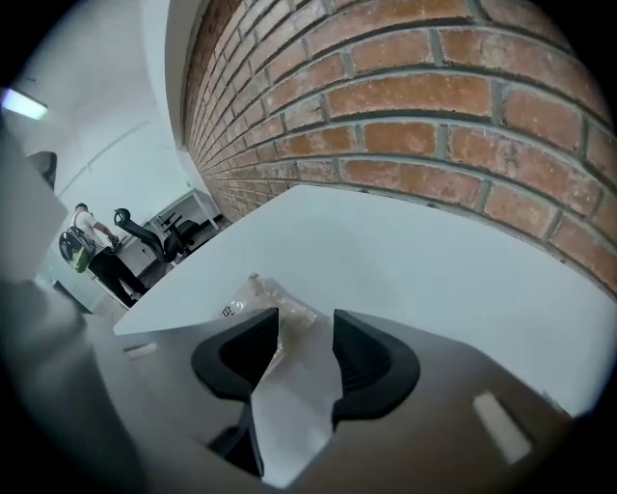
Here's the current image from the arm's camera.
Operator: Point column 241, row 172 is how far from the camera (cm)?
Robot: 59.9 cm
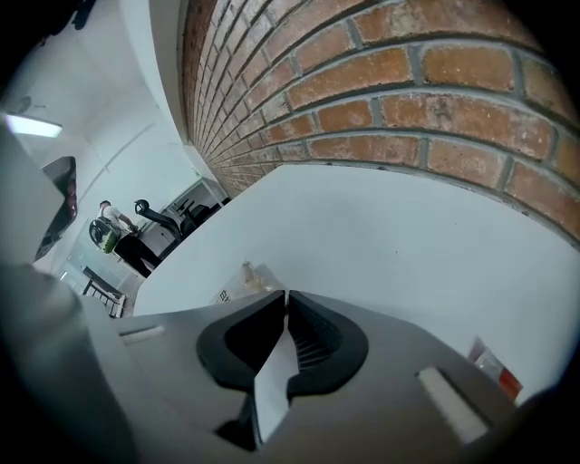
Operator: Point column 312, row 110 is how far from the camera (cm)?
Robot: 21.0 cm
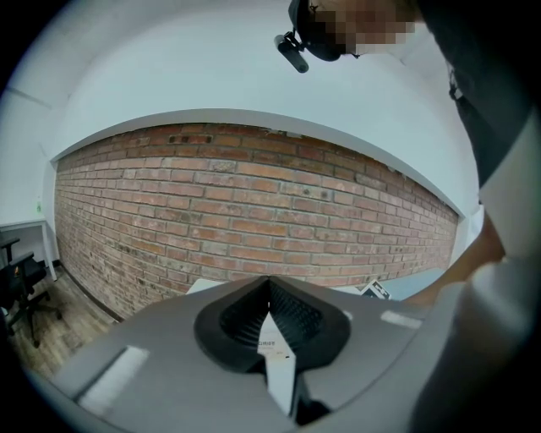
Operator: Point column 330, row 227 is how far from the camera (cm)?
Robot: 53.1 cm
